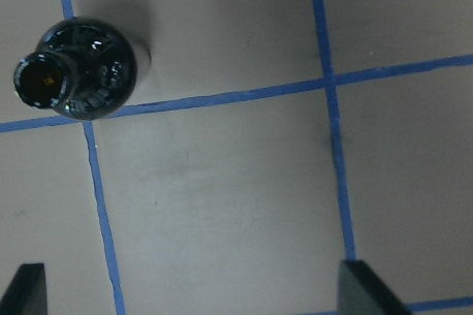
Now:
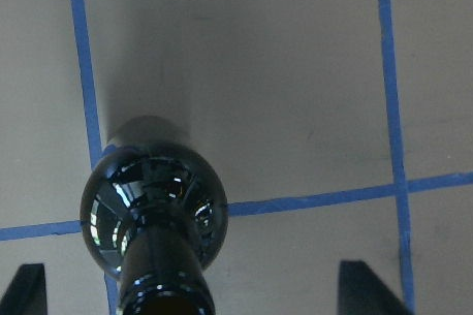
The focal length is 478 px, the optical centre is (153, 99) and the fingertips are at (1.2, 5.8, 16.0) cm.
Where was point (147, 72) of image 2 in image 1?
out of view
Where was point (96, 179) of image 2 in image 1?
[41, 43]
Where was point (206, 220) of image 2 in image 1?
[115, 71]
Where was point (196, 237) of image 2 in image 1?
[101, 73]
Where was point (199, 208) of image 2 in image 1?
[112, 62]
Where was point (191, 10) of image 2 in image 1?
out of view
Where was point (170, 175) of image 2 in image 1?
[93, 38]
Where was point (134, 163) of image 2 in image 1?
[68, 28]
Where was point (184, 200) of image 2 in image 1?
[99, 53]
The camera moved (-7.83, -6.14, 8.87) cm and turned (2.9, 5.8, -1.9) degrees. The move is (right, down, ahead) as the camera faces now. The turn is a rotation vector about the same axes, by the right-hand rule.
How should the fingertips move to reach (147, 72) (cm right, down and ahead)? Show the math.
Same point in image 1: out of view, so can't triangulate
Estimated depth ~ 37.5 cm
Right of the camera = (x - centre x) * depth / focal length = (147 - 153) * 37.5 / 478 = -0.5 cm
Down from the camera = (y - centre y) * depth / focal length = (72 - 99) * 37.5 / 478 = -2.1 cm
From the fingertips = (right, down, depth) - fingertips = (-0.5, -2.1, 37.5) - (1.2, 5.8, 16.0) = (-1.7, -7.9, 21.5) cm
Would closing now pinch that exact spot? no
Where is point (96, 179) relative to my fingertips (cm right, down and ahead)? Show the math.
Same point in image 1: (41, 43)
Lens distortion: small
Corrected for the turn = (41, 43) rotated by (-2.9, -5.8, 1.9) degrees = (-9, 62)
Shift in y = 62 - 179 = -117 px
Pixels from centre = 62 - 99 = -37 px
Depth = (focal length * move down - pixels from centre * move ahead) / shift = (478 * (-6.14) - (-37) * 8.87) / (-117) = (-2934.92 - (-328.19)) / (-117) = -2606.73 / (-117) = 22.3 cm
Right of the camera = (x - centre x) * depth / focal length = (96 - 153) * 22.3 / 478 = -2.7 cm
Down from the camera = (y - centre y) * depth / focal length = (179 - 99) * 22.3 / 478 = 3.7 cm
From the fingertips = (right, down, depth) - fingertips = (-2.7, 3.7, 22.3) - (1.2, 5.8, 16.0) = (-3.9, -2.1, 6.3) cm
Would closing now pinch that exact spot? no
